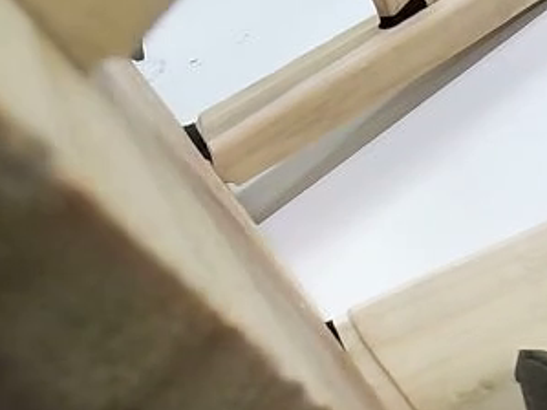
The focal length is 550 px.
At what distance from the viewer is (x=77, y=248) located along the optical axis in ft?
0.141

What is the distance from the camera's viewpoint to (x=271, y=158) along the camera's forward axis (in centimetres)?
22.9

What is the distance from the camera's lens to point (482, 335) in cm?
11.3

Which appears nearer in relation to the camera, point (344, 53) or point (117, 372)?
point (117, 372)

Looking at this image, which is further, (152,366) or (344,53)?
(344,53)

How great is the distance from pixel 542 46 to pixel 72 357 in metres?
0.241

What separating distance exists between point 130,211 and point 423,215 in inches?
6.10

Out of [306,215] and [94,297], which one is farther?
[306,215]

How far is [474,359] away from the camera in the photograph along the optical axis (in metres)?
0.109

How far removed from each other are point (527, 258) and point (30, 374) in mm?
113

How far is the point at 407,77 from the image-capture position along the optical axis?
0.786 ft

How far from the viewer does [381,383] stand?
0.371ft

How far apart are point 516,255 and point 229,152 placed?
126mm

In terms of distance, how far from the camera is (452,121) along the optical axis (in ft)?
0.732

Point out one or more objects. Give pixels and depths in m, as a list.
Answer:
- board [77, 405]: 0.046 m

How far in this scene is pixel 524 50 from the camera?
0.784 feet

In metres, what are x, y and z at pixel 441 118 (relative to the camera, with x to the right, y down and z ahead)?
(0.067, -0.034, 0.228)

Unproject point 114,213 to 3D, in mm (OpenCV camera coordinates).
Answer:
(-12, 1, 45)
